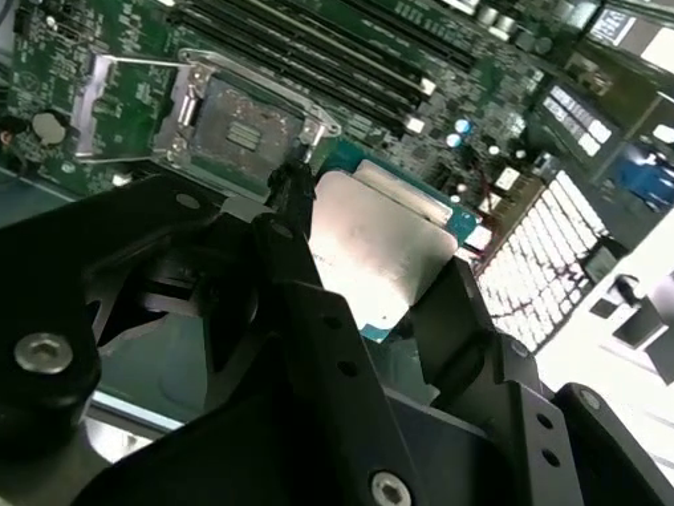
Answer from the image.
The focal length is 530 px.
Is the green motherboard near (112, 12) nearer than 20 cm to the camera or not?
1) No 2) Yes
1) No
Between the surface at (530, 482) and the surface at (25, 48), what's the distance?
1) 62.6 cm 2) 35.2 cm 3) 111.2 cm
2) 35.2 cm
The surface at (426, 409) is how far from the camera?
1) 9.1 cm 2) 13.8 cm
1) 9.1 cm
